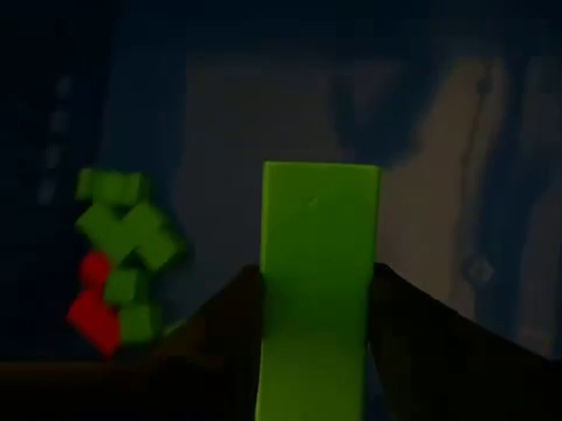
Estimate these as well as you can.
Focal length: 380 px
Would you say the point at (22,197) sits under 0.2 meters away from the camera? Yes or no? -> no
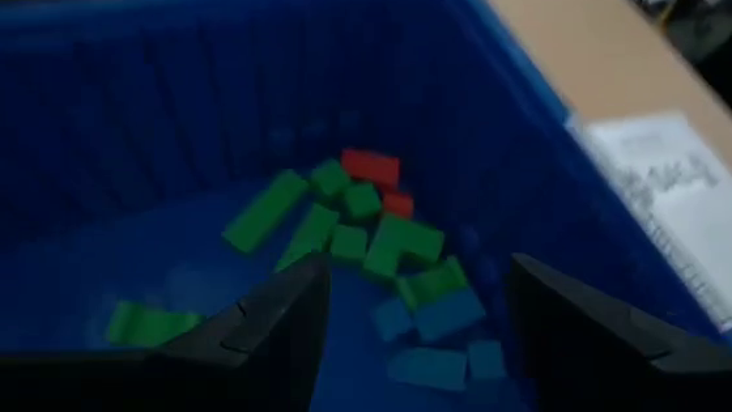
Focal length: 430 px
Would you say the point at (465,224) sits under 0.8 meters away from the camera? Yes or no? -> yes
